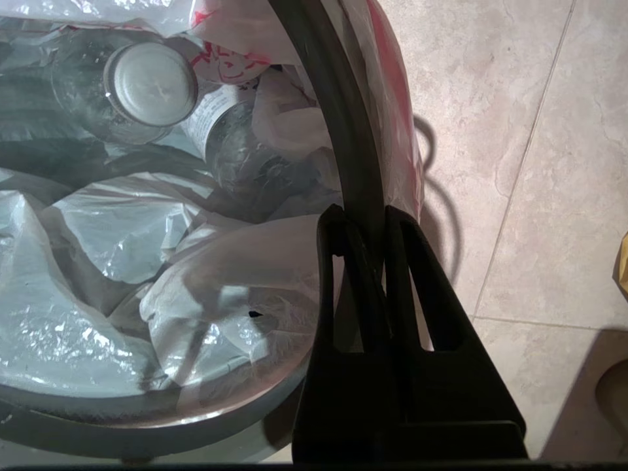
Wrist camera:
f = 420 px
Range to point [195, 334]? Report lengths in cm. approximately 18.7cm
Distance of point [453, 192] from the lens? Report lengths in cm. approximately 45.1cm
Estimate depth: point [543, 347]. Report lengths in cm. approximately 53.6cm
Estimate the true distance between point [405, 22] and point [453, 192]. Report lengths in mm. approximately 178mm
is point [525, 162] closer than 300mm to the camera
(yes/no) no
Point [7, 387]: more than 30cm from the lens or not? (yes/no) no
